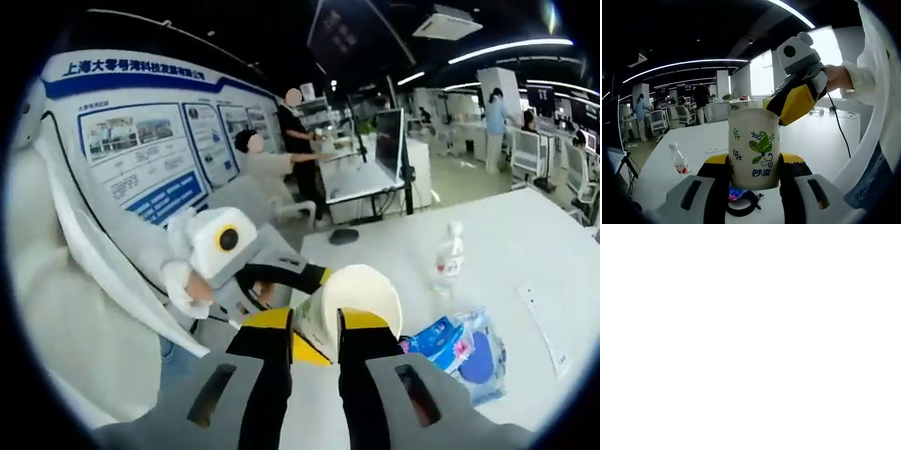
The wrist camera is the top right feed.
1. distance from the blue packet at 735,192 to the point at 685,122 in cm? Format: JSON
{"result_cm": 279}
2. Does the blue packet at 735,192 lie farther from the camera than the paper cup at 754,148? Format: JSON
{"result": true}
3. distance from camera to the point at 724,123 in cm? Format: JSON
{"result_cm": 103}
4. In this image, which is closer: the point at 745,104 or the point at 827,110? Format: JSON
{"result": "point at 827,110"}
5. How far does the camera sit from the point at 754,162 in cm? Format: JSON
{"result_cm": 8}
